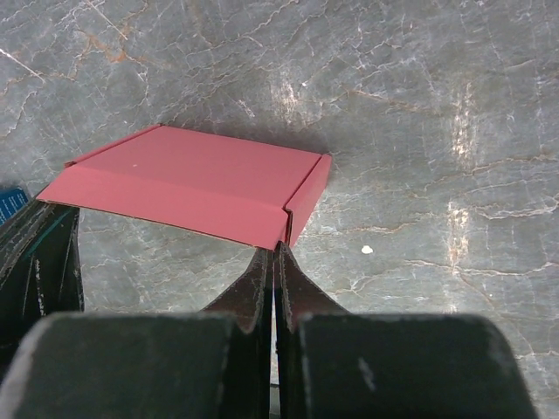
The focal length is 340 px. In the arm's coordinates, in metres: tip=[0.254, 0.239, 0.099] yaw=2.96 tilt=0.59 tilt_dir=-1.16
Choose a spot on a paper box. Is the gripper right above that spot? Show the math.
Paper box: pixel (243, 191)
Going straight down, the gripper lands at: (293, 224)
Offset right in the picture ~ -0.022 m
Offset up in the picture ~ 0.019 m
Picture right, in the arm's axes = (cos(yaw), sin(yaw)) = (cos(2.96), sin(2.96)) = (-0.984, 0.181)
Picture up, in the arm's axes = (-sin(yaw), cos(yaw)) = (-0.181, -0.984)
Move = offset right * picture right + offset up * picture up = -0.022 * (-0.984, 0.181) + 0.019 * (-0.181, -0.984) = (0.018, -0.023) m
Target = tip + move = (0.254, 0.239) + (0.018, -0.023) = (0.272, 0.216) m
Distance to move = sqrt(0.018**2 + (-0.023)**2) = 0.029 m
Lined up (within 0.02 m)? 0.029 >= 0.02, so no
